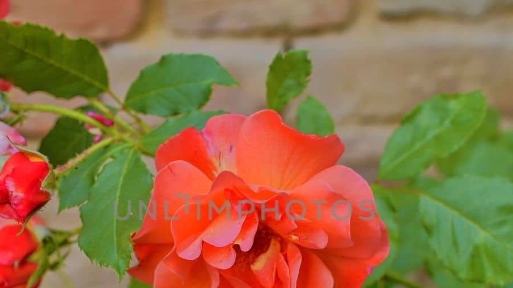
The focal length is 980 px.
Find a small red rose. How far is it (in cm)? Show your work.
Position in the image: (20, 187)
Edges: (4, 217), (37, 155)
Size in pixels = √((37 - 4)² + (217 - 155)²) = 70 px
Real size ≈ 2.3 cm
Depth = focal length · real size / size in pixels = 980 · 2.3 / 70 = 32.2 cm
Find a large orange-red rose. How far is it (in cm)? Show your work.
Position in the image: (255, 231)
Edges: (135, 234), (384, 227)
Size in pixels = √((384 - 135)² + (234 - 227)²) = 249 px
Real size ≈ 8.2 cm
Depth = focal length · real size / size in pixels = 980 · 8.2 / 249 = 32.3 cm
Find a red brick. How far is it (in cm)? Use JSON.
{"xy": [469, 67], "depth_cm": 62.1}
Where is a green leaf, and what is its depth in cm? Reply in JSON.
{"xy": [494, 232], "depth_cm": 38.8}
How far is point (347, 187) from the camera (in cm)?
32.1
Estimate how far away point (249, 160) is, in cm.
32.6
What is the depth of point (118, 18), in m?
0.619
